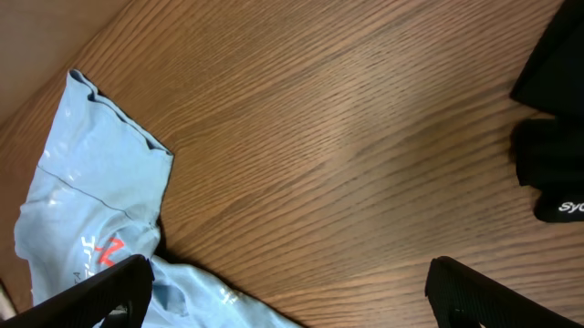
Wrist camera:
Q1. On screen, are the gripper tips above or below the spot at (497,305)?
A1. Above

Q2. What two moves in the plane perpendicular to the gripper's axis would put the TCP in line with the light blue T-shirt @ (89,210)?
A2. Left by 29.0 centimetres, down by 16.7 centimetres

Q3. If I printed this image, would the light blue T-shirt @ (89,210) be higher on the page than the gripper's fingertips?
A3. Yes

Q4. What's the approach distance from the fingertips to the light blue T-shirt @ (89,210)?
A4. 28.3 centimetres

